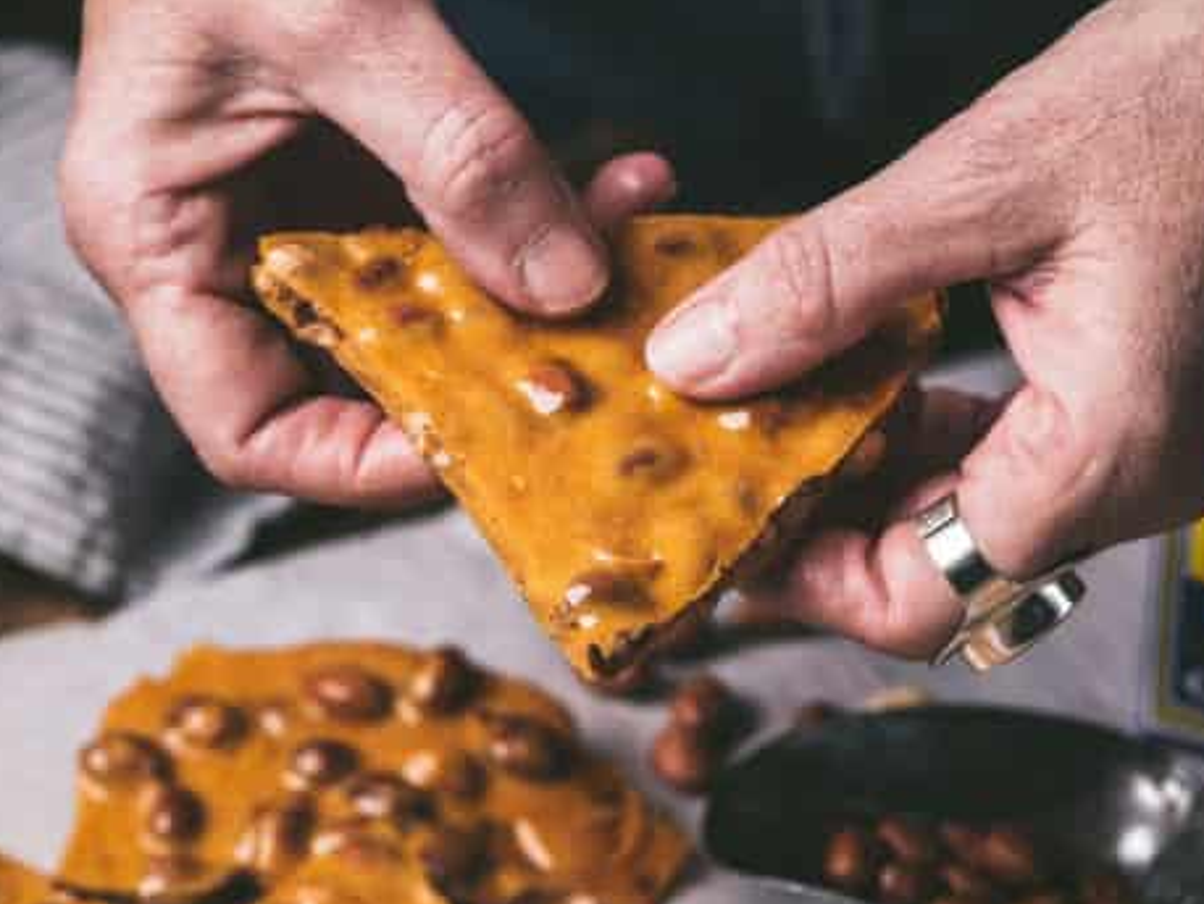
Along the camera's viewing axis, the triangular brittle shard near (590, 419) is 704 mm out.
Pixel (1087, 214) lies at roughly 690 mm from the camera.
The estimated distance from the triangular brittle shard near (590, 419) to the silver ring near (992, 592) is 73 mm.
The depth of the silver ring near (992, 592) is 720 mm.
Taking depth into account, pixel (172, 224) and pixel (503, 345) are 84 mm apart.
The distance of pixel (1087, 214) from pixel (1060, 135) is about 13 mm.
